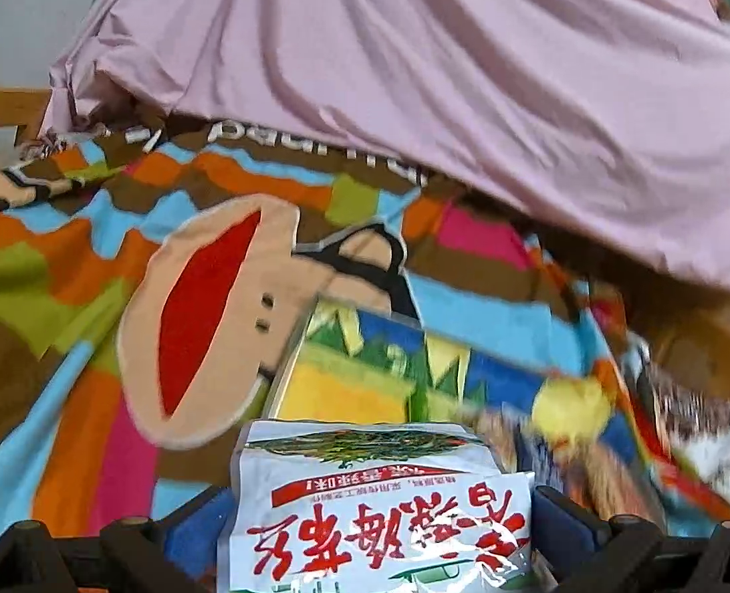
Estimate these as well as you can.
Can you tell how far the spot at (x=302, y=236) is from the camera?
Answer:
The depth of the spot at (x=302, y=236) is 53.8 cm.
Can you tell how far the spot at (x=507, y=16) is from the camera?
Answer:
The depth of the spot at (x=507, y=16) is 68.7 cm.
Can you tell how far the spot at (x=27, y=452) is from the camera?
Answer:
The depth of the spot at (x=27, y=452) is 21.3 cm.
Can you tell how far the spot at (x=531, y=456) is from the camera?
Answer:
The depth of the spot at (x=531, y=456) is 37.8 cm.
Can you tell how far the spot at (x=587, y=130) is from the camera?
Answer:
The depth of the spot at (x=587, y=130) is 66.3 cm.
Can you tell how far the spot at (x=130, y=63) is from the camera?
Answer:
The depth of the spot at (x=130, y=63) is 64.5 cm.
